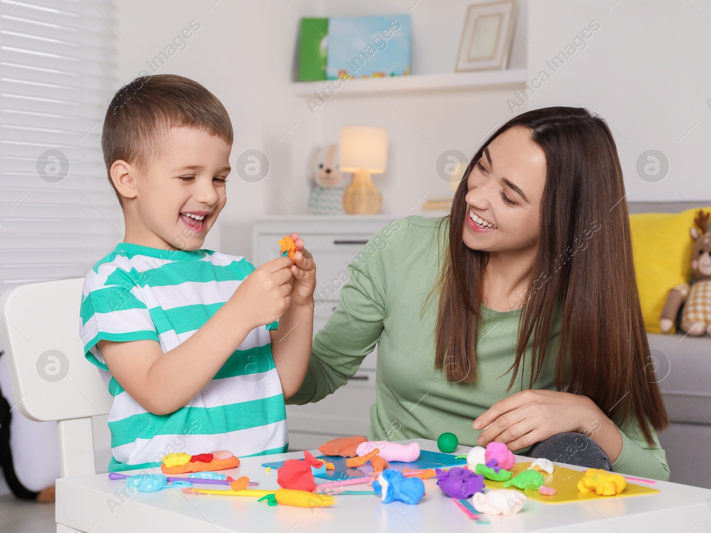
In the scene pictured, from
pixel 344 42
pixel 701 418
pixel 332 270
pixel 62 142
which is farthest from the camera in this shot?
pixel 344 42

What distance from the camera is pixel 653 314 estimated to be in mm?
2376

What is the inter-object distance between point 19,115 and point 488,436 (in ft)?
6.68

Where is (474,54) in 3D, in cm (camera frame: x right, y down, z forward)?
(54, -97, 332)

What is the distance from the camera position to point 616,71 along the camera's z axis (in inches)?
114

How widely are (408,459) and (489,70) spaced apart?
9.09 feet

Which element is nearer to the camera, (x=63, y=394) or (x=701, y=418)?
(x=63, y=394)

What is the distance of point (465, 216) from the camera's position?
1152 mm

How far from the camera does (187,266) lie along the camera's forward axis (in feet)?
3.23

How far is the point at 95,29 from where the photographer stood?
256cm

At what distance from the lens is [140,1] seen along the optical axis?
107 inches

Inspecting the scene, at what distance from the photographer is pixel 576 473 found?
730mm

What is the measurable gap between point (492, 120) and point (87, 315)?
2745mm

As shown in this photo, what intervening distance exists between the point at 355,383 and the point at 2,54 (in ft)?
5.67

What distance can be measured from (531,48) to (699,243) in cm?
112

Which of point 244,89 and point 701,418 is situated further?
point 244,89

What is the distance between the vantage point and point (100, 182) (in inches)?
101

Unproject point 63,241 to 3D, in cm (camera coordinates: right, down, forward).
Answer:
(-100, -9, 248)

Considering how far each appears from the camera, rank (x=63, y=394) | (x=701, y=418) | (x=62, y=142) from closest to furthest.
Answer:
(x=63, y=394) → (x=701, y=418) → (x=62, y=142)

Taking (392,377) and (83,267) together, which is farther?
(83,267)

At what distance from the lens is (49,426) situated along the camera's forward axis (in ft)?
7.22

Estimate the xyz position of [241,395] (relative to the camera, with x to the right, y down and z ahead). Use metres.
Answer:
(-0.15, 0.17, 0.95)

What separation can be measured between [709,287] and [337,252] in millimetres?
1368
